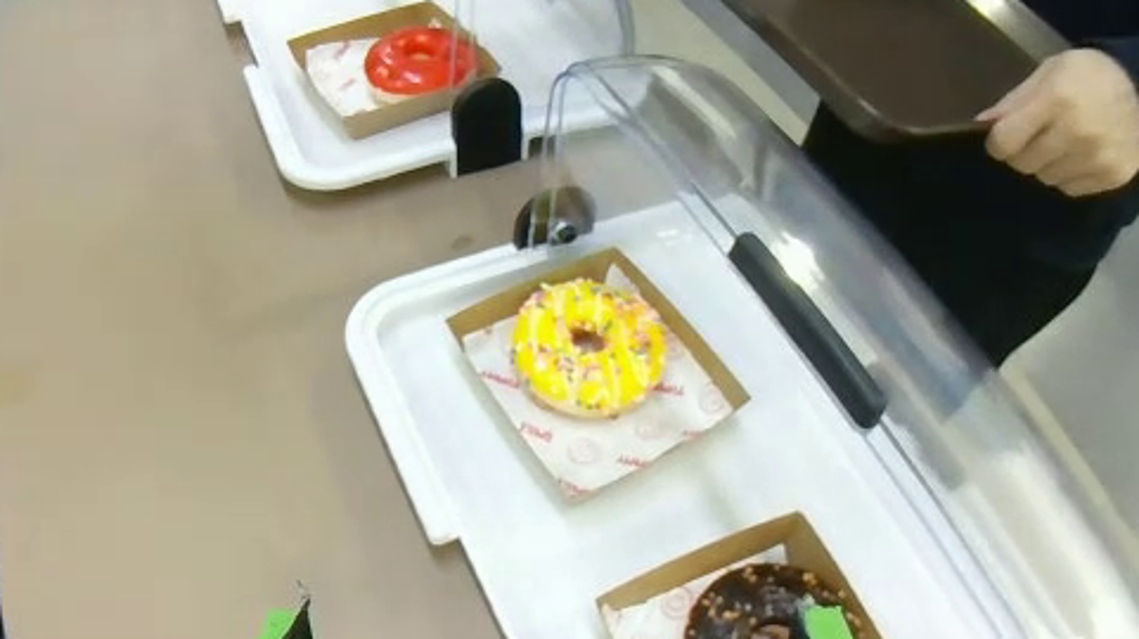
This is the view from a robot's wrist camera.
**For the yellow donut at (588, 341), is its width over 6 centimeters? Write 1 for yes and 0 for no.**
1

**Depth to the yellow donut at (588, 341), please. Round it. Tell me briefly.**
Estimated at 51 centimeters.

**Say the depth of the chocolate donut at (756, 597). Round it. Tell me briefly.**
It's about 42 centimeters away.

